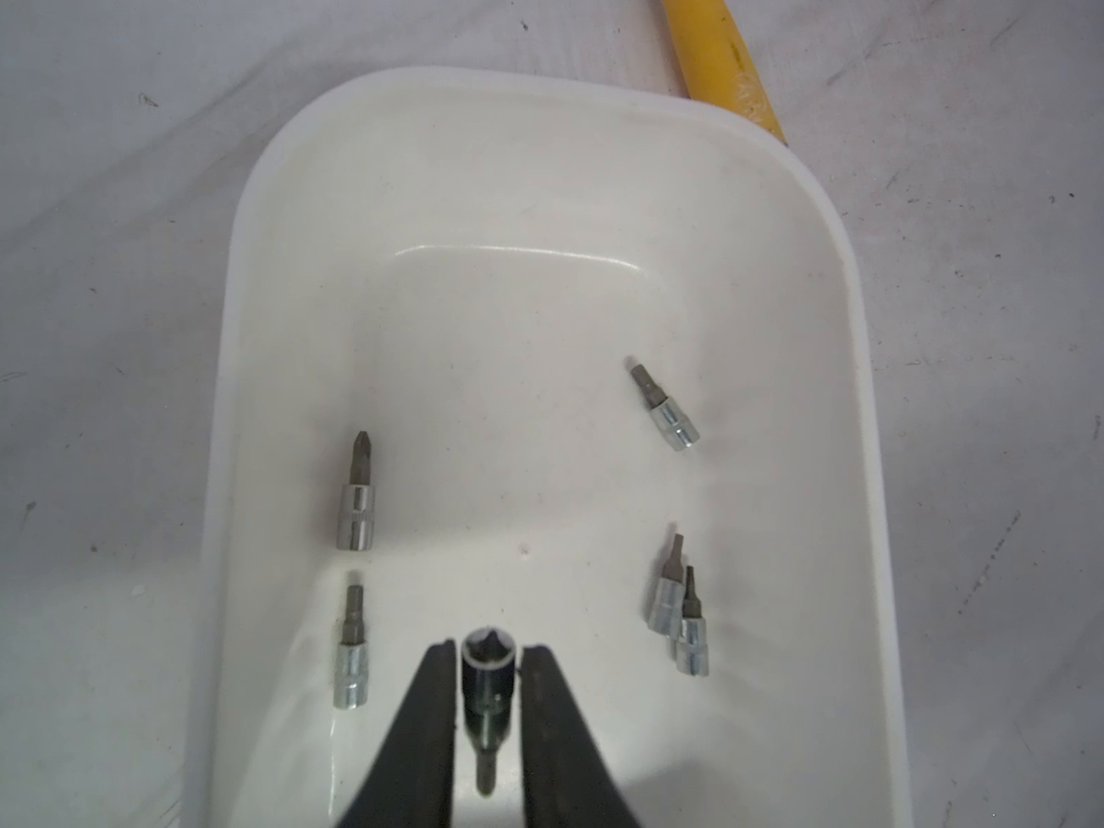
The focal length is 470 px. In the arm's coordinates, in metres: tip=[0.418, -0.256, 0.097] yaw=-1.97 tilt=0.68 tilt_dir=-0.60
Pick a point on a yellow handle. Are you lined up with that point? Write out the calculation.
Yellow handle: pixel (719, 70)
Going straight down, the gripper lands at: (494, 671)
Gap right in the picture ≈ 0.098 m
Gap up in the picture ≈ 0.190 m
Picture right, in the arm's axes = (cos(yaw), sin(yaw)) = (cos(-1.97), sin(-1.97)) = (-0.389, -0.921)
Picture up, in the arm's axes = (-sin(yaw), cos(yaw)) = (0.921, -0.389)
Move = gap right × picture right + gap up × picture up = 0.098 × (-0.389, -0.921) + 0.190 × (0.921, -0.389) = (0.137, -0.164) m
Goal = tip + move = (0.418, -0.256) + (0.137, -0.164) = (0.555, -0.420) m
Distance to move = √(0.137² + (-0.164)²) = 0.214 m
Lined up (within 0.02 m)? 0.214 ≥ 0.02, so no
